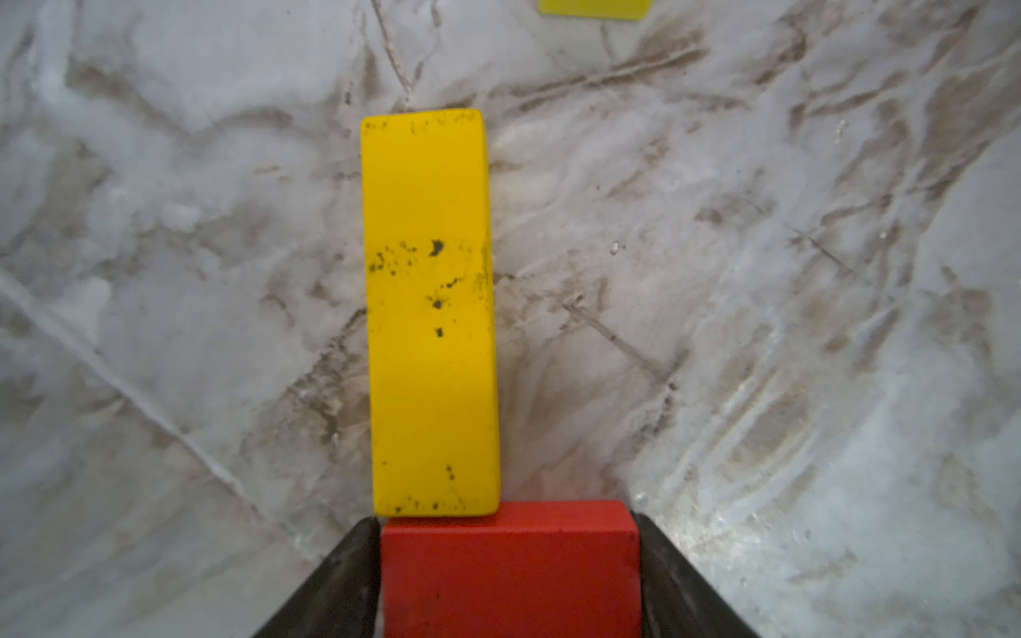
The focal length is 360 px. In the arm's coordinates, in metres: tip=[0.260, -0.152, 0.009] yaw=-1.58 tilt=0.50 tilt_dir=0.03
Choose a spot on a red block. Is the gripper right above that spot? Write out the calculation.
Red block: at (511, 569)
Going straight down, the gripper lands at: (504, 535)
Offset right in the picture ≈ 0.002 m
Offset up in the picture ≈ 0.001 m
Picture right, in the arm's axes = (cos(yaw), sin(yaw)) = (cos(-1.58), sin(-1.58)) = (-0.009, -1.000)
Picture up, in the arm's axes = (-sin(yaw), cos(yaw)) = (1.000, -0.009)
Move = offset right × picture right + offset up × picture up = 0.002 × (-0.009, -1.000) + 0.001 × (1.000, -0.009) = (0.001, -0.002) m
Goal = tip + move = (0.260, -0.152) + (0.001, -0.002) = (0.261, -0.154) m
Length of the move = √(0.001² + (-0.002)²) = 0.002 m
Lined up (within 0.02 m)? 0.002 < 0.02, so yes
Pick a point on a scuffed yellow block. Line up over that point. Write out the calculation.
Scuffed yellow block: at (431, 309)
Going straight down, the gripper lands at: (504, 535)
Offset right in the picture ≈ -0.016 m
Offset up in the picture ≈ 0.055 m
Picture right, in the arm's axes = (cos(yaw), sin(yaw)) = (cos(-1.58), sin(-1.58)) = (-0.009, -1.000)
Picture up, in the arm's axes = (-sin(yaw), cos(yaw)) = (1.000, -0.009)
Move = offset right × picture right + offset up × picture up = -0.016 × (-0.009, -1.000) + 0.055 × (1.000, -0.009) = (0.055, 0.016) m
Goal = tip + move = (0.260, -0.152) + (0.055, 0.016) = (0.315, -0.136) m
Length of the move = √(0.055² + 0.016²) = 0.057 m
Already lined up (within 0.02 m)? 0.057 ≥ 0.02, so no
